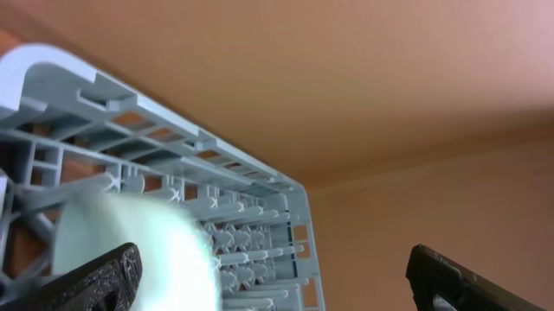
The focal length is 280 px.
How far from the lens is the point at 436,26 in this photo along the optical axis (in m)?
0.258

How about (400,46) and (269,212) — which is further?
(269,212)

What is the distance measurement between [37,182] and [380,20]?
29.5cm

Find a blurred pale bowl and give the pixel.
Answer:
(143, 246)

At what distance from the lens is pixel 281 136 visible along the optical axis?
1.435 feet

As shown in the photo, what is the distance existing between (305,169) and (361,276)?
0.279 metres

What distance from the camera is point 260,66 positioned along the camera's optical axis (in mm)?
281

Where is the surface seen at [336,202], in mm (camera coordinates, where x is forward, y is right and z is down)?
(694, 153, 118)

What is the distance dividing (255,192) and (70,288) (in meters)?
0.406

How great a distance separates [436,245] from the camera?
59.7cm

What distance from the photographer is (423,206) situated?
2.050 feet

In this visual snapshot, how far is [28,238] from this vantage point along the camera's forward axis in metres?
0.186

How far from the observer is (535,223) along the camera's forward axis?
549 mm

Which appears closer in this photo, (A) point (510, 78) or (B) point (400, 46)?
(B) point (400, 46)

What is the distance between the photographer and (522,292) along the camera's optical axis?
0.529 metres

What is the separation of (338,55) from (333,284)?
547mm

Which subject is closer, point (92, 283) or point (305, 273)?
point (92, 283)

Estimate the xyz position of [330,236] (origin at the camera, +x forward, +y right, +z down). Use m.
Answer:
(0.679, 0.135, 0.197)
